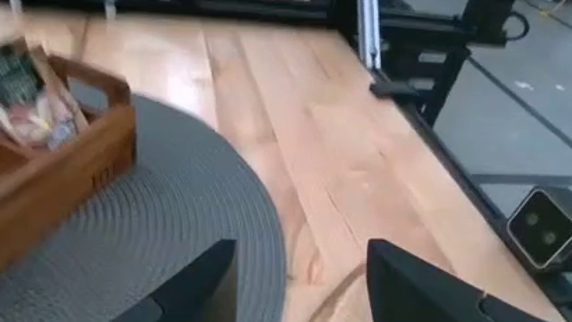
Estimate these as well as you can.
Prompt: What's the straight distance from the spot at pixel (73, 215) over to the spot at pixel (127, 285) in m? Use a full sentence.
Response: The distance from the spot at pixel (73, 215) to the spot at pixel (127, 285) is 0.068 metres.

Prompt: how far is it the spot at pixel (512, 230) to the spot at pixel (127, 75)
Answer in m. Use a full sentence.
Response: The 3D distance between the spot at pixel (512, 230) and the spot at pixel (127, 75) comes to 0.366 metres.

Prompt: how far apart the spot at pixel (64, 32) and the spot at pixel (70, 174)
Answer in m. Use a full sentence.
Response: The actual distance between the spot at pixel (64, 32) and the spot at pixel (70, 174) is close to 0.296 metres.

